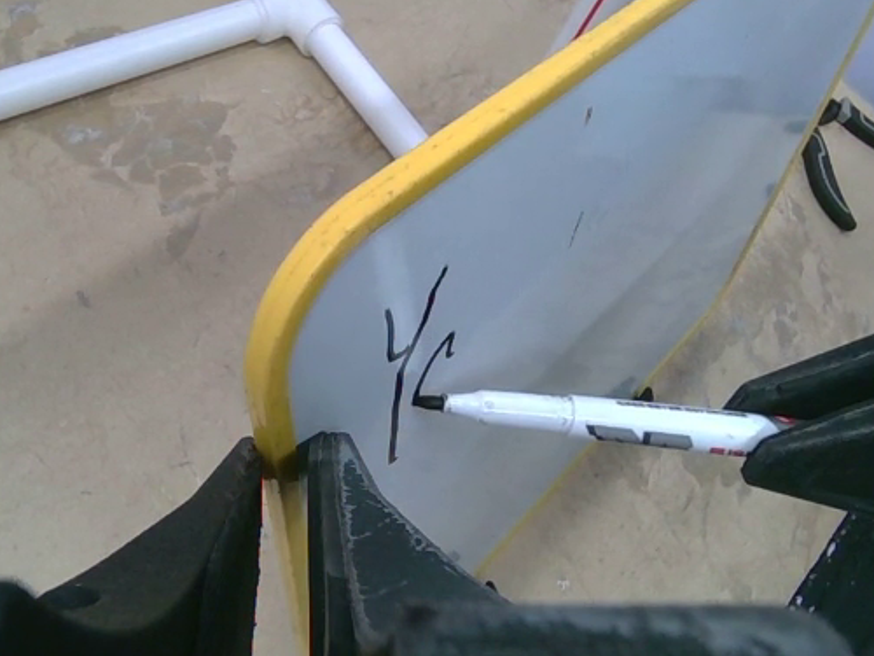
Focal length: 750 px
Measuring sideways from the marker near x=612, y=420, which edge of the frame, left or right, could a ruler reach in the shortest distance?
right
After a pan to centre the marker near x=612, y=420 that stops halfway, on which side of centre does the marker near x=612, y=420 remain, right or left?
right
